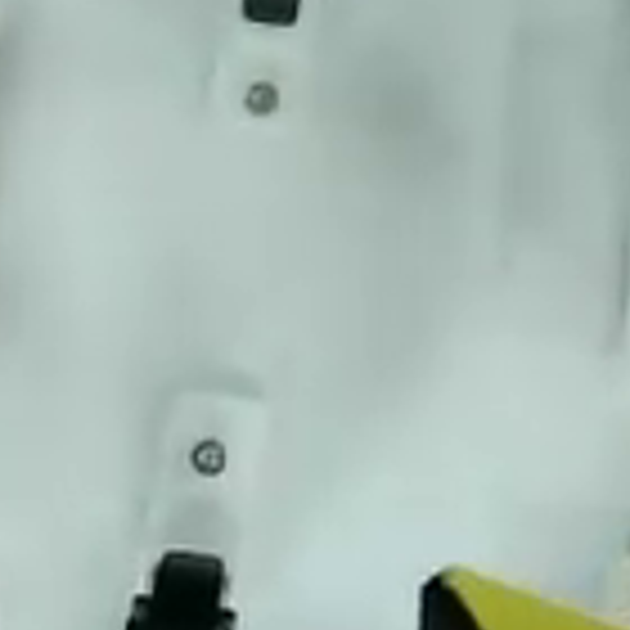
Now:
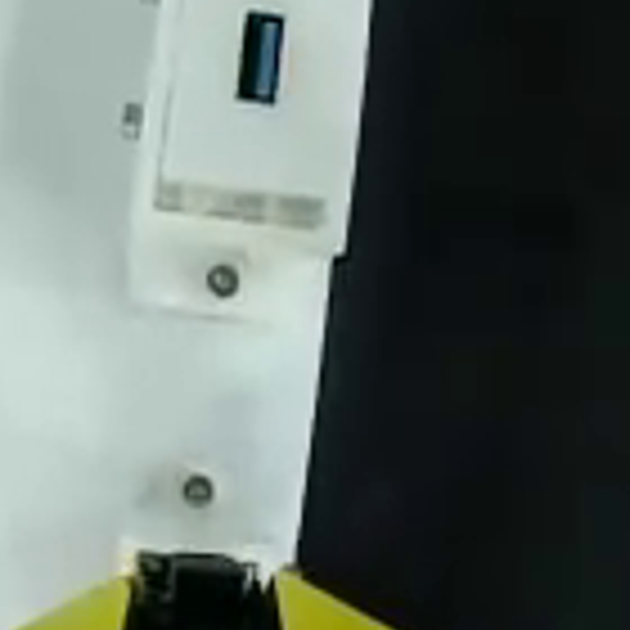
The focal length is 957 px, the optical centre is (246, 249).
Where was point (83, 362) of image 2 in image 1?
[585, 414]
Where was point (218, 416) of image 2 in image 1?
out of view
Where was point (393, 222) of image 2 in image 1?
out of view
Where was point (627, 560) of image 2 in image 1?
out of view
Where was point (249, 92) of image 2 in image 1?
out of view
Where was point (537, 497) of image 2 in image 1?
out of view
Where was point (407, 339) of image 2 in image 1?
out of view
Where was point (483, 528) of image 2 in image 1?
out of view
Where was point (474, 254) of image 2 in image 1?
out of view
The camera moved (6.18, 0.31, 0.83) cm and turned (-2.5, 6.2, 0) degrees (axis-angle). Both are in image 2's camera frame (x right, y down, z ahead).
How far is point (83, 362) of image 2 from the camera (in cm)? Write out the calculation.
In image 1: (585, 414)
Lens distortion: too large to triangulate
Estimated depth: about 13.9 cm
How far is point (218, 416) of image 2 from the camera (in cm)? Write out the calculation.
In image 1: out of view, so can't triangulate
Estimated depth: about 14.1 cm
